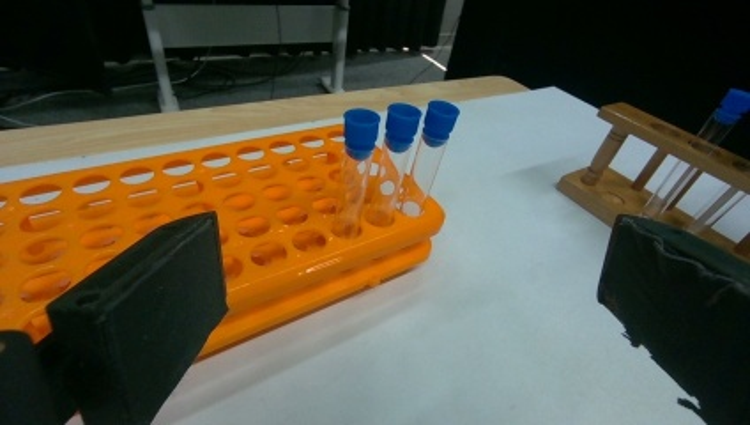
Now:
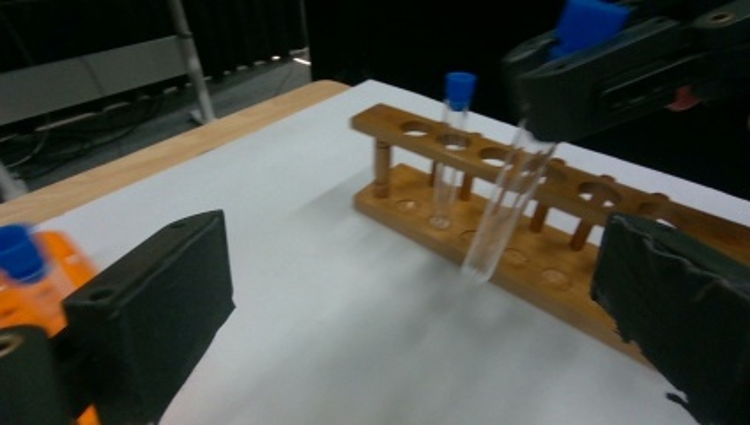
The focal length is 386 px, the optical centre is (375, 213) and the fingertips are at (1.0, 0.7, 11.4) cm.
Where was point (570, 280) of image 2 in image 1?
out of view
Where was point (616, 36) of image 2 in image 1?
out of view
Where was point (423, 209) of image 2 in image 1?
[627, 206]
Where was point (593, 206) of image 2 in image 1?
out of view
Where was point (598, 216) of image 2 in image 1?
out of view
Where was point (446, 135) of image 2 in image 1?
[697, 143]
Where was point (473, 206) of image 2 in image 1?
[675, 218]
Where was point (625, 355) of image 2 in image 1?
out of view
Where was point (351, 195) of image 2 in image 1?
[560, 175]
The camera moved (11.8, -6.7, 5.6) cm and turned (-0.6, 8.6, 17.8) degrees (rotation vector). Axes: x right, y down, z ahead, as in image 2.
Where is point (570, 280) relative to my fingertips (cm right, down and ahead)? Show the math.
Same point in image 1: out of view, so can't triangulate
Estimated depth ≈ 25.1 cm
Right of the camera = (x - centre x) * depth / focal length = (570 - 375) * 25.1 / 386 = 12.7 cm
Down from the camera = (y - centre y) * depth / focal length = (280 - 213) * 25.1 / 386 = 4.4 cm
Offset = (right, down, depth) - fingertips = (12.7, 4.4, 25.1) - (1.0, 0.7, 11.4) = (11.7, 3.7, 13.7) cm
Between the fingers? no
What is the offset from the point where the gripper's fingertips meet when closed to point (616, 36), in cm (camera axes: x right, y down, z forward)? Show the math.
Same point in image 1: out of view, so can't triangulate
Estimated depth ≈ 10.6 cm
Right of the camera = (x - centre x) * depth / focal length = (616 - 375) * 10.6 / 386 = 6.6 cm
Down from the camera = (y - centre y) * depth / focal length = (36 - 213) * 10.6 / 386 = -4.9 cm
Offset = (right, down, depth) - fingertips = (6.6, -4.9, 10.6) - (1.0, 0.7, 11.4) = (5.6, -5.6, -0.8) cm
Between the fingers? no
